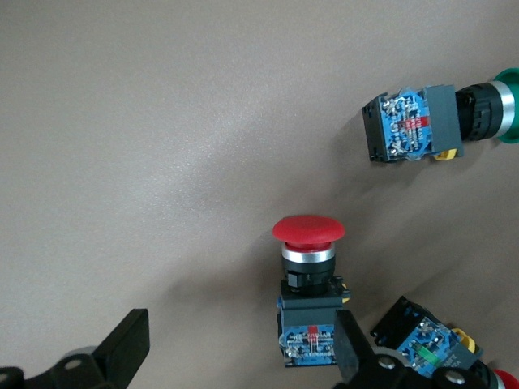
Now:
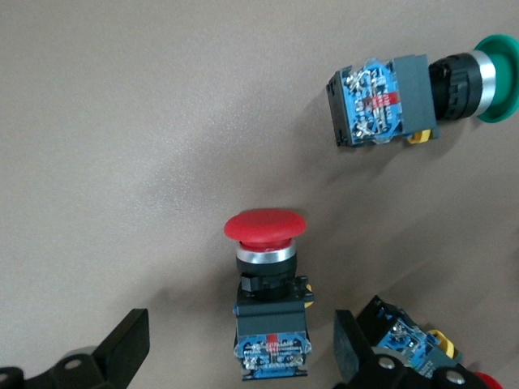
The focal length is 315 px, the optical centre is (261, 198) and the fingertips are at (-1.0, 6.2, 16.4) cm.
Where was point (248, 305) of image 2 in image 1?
[292, 299]
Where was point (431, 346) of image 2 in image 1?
[454, 341]
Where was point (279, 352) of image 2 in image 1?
[318, 342]
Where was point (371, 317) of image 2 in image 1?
[399, 314]
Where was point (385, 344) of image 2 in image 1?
[413, 338]
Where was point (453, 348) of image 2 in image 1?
[474, 345]
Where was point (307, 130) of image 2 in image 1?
[344, 147]
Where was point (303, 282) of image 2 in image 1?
[339, 281]
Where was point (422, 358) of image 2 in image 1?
[446, 352]
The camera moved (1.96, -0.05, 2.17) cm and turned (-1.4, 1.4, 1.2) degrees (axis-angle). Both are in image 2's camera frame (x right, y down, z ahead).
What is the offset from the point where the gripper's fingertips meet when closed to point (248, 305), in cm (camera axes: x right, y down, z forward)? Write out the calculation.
In image 1: (292, 299)
Lens distortion: small
Corrected for the turn = (292, 299) rotated by (1.4, -1.4, -1.2) degrees = (286, 290)
Disparity in x = 286 - 248 = 38 px
Pixels from centre = 286 - 261 = 25 px
Depth = (focal length * move right - pixels from centre * move ahead) / disparity = (315 * 1.96 - 25 * 2.17) / 38 = (617.4 - 54.25) / 38 = 563.15 / 38 = 14.8 cm
Right of the camera = (x - centre x) * depth / focal length = (248 - 261) * 14.8 / 315 = -0.6 cm
Down from the camera = (y - centre y) * depth / focal length = (305 - 198) * 14.8 / 315 = 5.0 cm
Offset = (right, down, depth) - fingertips = (-0.6, 5.0, 14.8) - (-1.0, 6.2, 16.4) = (0.4, -1.2, -1.6) cm
Between the fingers? maybe
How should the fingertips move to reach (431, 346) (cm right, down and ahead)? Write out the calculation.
In image 1: (454, 341)
Lens distortion: small
Corrected for the turn = (454, 341) rotated by (1.4, -1.4, -1.2) degrees = (444, 326)
Disparity in y = 326 - 346 = -20 px
Pixels from centre = 326 - 198 = 128 px
Depth = (focal length * move down - pixels from centre * move ahead) / disparity = (315 * (-0.05) - 128 * 2.17) / (-20) = (-15.75 - 277.76) / (-20) = -293.51 / (-20) = 14.7 cm
Right of the camera = (x - centre x) * depth / focal length = (431 - 261) * 14.7 / 315 = 7.9 cm
Down from the camera = (y - centre y) * depth / focal length = (346 - 198) * 14.7 / 315 = 6.9 cm
Offset = (right, down, depth) - fingertips = (7.9, 6.9, 14.7) - (-1.0, 6.2, 16.4) = (8.9, 0.7, -1.7) cm
Between the fingers? no
